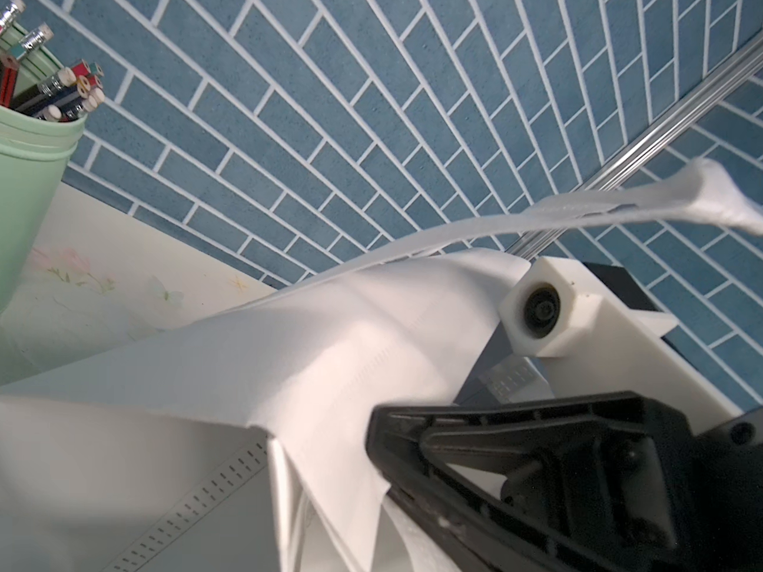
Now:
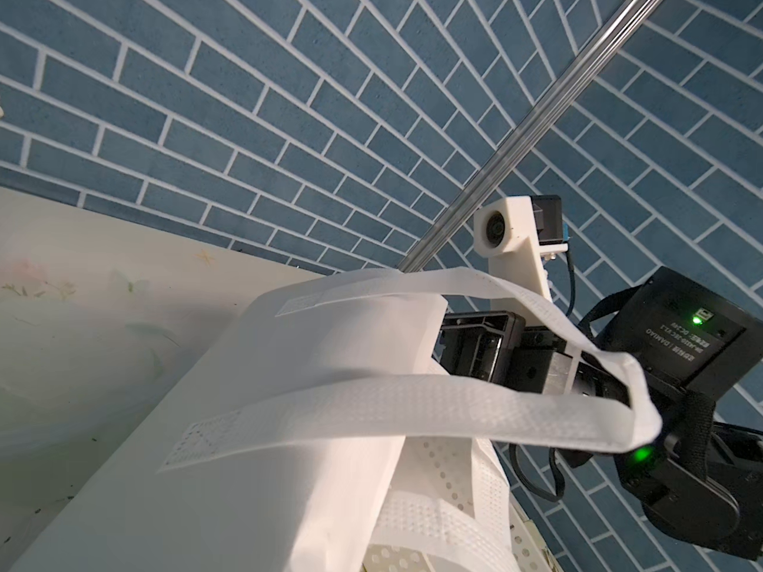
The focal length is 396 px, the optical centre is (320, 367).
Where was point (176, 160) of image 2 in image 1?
[229, 190]
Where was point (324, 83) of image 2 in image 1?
[376, 147]
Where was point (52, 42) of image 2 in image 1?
[142, 65]
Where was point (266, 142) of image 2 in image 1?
[314, 189]
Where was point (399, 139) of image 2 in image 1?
[435, 209]
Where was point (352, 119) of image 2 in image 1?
[395, 183]
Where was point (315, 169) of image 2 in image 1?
[354, 223]
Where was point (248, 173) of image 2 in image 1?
[291, 214]
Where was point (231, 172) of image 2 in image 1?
[276, 211]
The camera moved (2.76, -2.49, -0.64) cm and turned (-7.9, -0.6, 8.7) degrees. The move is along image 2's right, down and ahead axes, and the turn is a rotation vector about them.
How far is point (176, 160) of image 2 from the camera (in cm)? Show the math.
Same point in image 1: (229, 190)
Lens distortion: small, but non-square pixels can throw off triangulation
Depth ≈ 50.4 cm
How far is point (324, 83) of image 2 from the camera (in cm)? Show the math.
Same point in image 1: (376, 147)
Lens distortion: small, but non-square pixels can throw off triangulation
Depth ≈ 51.5 cm
